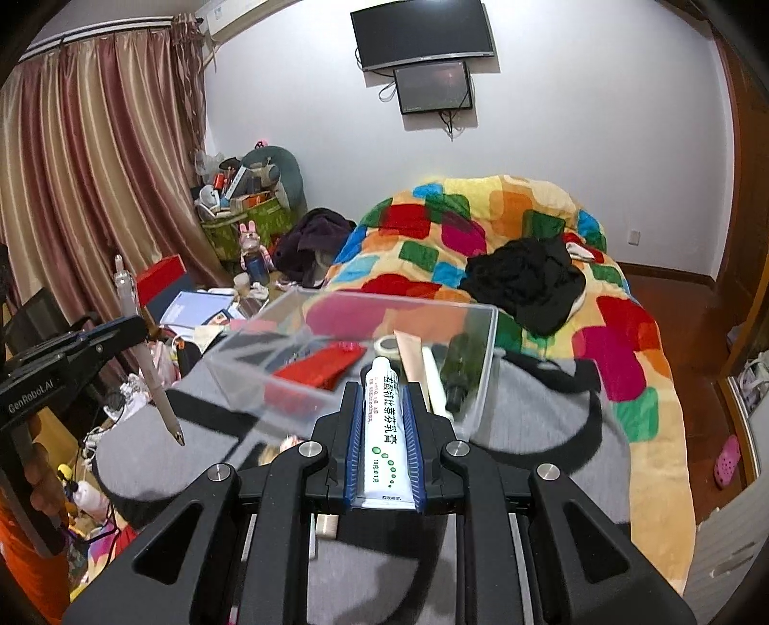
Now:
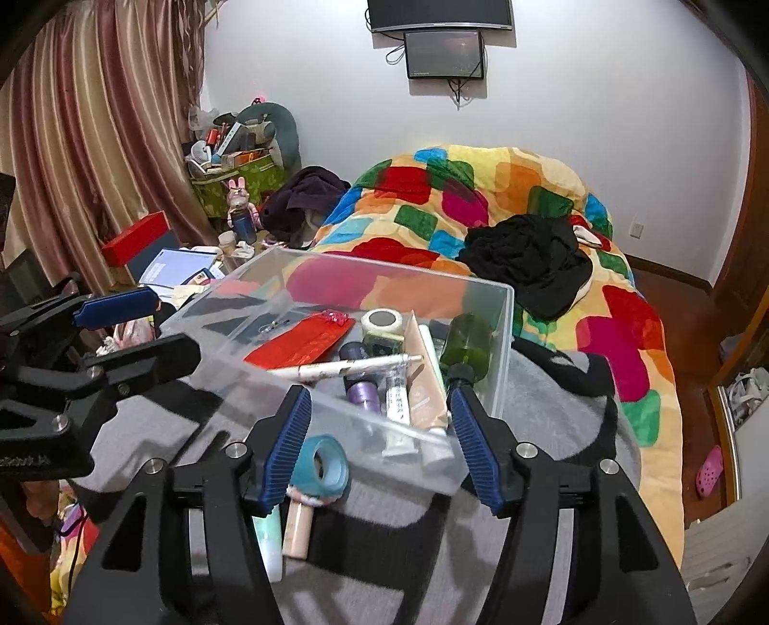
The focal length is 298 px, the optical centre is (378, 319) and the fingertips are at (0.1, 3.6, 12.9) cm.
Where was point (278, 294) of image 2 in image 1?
[299, 329]
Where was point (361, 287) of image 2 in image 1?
[371, 320]
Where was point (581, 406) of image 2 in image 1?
[569, 403]
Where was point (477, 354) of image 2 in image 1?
[470, 366]
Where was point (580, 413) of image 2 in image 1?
[567, 409]
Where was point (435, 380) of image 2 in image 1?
[436, 389]
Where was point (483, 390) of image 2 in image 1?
[476, 395]
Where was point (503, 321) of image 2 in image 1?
[488, 336]
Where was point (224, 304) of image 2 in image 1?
[253, 339]
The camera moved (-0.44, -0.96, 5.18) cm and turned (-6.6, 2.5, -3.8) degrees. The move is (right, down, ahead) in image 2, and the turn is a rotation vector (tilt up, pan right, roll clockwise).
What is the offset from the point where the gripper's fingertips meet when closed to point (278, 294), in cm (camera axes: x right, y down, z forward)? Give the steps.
Same point in image 1: (299, 329)
Lens distortion: small
With the camera's turn undone = (299, 329) rotated by (6.6, -2.5, 3.8) degrees = (285, 289)
Parallax in x = 285 - 278 = 7 px, too small to triangulate
Depth by eye ≈ 33.4 cm
Right of the camera ≈ -11.7 cm
Down from the camera ≈ -2.9 cm
Offset = (right, down, depth) - fingertips = (-11.7, -2.9, 33.4) - (0.1, 3.6, 12.9) = (-11.8, -6.5, 20.5) cm
Would closing now pinch that exact spot? no
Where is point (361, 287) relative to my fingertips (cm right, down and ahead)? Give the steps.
Same point in image 1: (371, 320)
Lens distortion: small
With the camera's turn undone = (371, 320) rotated by (6.6, -2.5, 3.8) degrees = (359, 285)
Parallax in x = 359 - 361 = -2 px, too small to triangulate
Depth by eye ≈ 29.6 cm
Right of the camera = (x - centre x) * depth / focal length = (361 - 378) * 29.6 / 298 = -1.7 cm
Down from the camera = (y - centre y) * depth / focal length = (287 - 319) * 29.6 / 298 = -3.2 cm
Offset = (right, down, depth) - fingertips = (-1.7, -3.2, 29.6) - (0.1, 3.6, 12.9) = (-1.8, -6.8, 16.7) cm
Would closing now pinch that exact spot? no
